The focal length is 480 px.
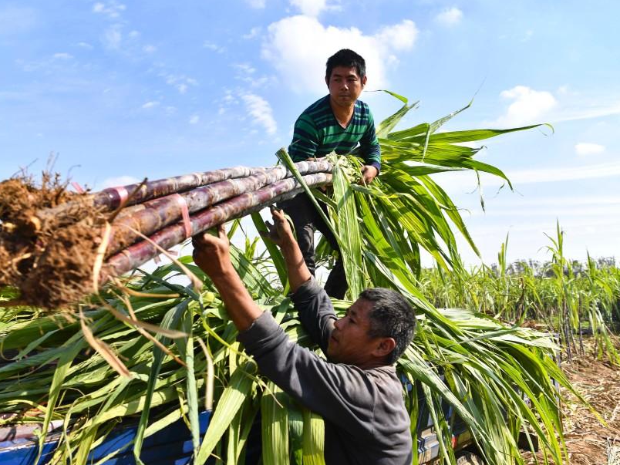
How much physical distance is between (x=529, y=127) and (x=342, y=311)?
163 centimetres

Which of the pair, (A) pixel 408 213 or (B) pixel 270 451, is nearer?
(B) pixel 270 451

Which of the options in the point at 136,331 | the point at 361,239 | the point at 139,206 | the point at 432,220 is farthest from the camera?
the point at 432,220

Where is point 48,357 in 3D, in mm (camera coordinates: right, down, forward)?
(-852, 406, 1538)

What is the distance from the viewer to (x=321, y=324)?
6.56 ft

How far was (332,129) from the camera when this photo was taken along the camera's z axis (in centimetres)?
284

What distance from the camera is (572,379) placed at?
722 cm

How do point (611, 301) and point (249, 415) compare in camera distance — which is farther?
point (611, 301)

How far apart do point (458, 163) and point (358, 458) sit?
2.11 meters

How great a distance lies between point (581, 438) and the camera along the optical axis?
474 centimetres

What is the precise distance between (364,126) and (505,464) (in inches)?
76.3

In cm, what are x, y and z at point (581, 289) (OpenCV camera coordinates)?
(448, 95, 818)

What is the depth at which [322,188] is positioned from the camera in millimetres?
2511

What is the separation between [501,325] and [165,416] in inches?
84.7

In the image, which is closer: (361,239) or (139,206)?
(139,206)

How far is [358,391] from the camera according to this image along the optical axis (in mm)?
1641

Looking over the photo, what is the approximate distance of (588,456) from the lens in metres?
4.31

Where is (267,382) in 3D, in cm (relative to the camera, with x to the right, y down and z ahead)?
(-14, 51, 165)

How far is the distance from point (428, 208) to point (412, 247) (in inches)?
10.5

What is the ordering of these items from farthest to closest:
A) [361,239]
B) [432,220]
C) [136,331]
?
[432,220]
[361,239]
[136,331]

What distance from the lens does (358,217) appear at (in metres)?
2.73

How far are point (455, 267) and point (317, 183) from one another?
1.15 meters

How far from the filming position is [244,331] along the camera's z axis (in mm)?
1553
